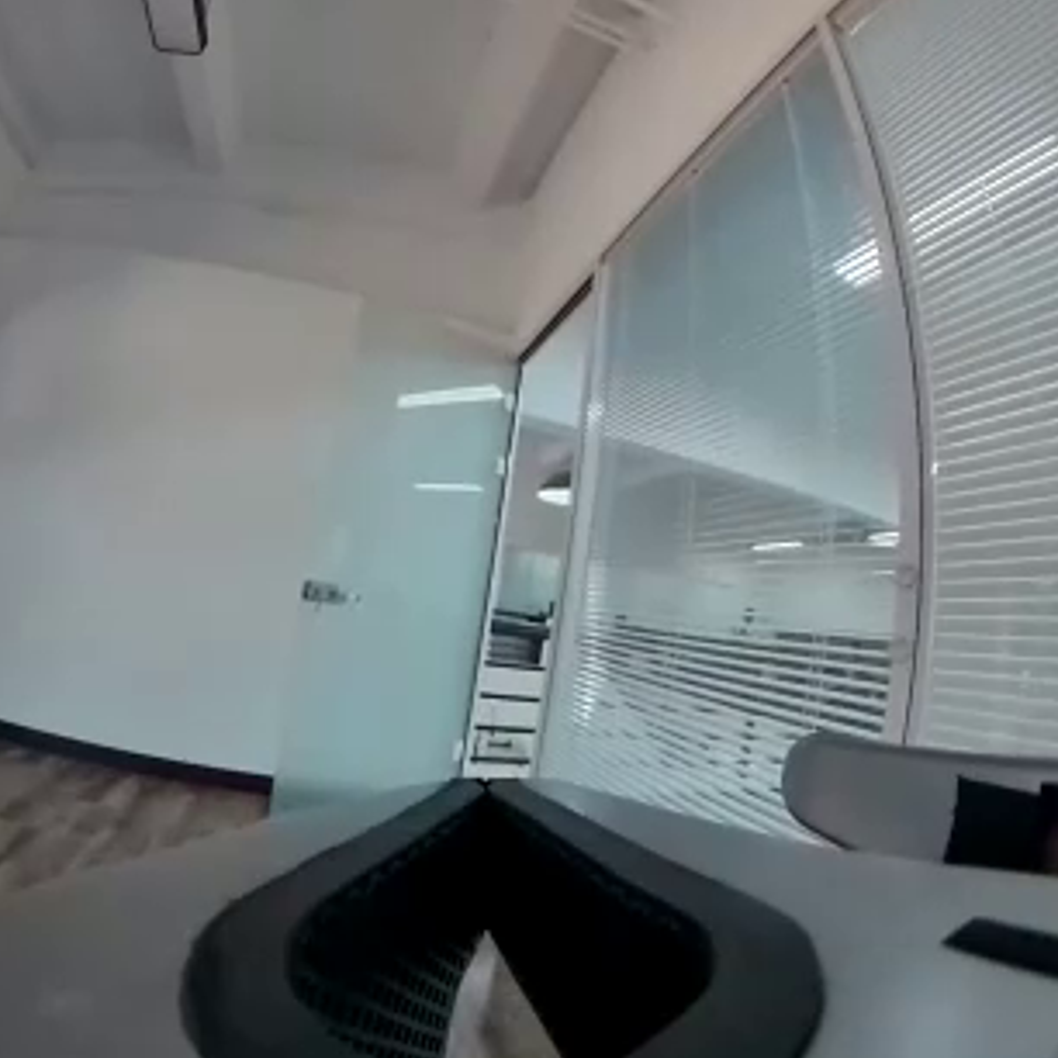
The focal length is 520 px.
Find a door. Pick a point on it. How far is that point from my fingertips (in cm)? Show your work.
Where the fingertips would meet: at (507, 764), depth: about 11.0 cm
Door: at (395, 586), depth: about 228.7 cm
Forward = object depth - fingertip depth = 228.7 - 11.0 = 217.7 cm
Right of the fingertips: about -34.4 cm
Down from the fingertips: about 22.0 cm
Straight-line distance = sqrt(forward^2 + right^2 + down^2) = sqrt(217.7^2 + (-34.4)^2 + 22.0^2) = 221.5 cm
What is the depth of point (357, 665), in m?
2.23
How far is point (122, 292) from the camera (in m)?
2.21
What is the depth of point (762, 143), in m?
0.97
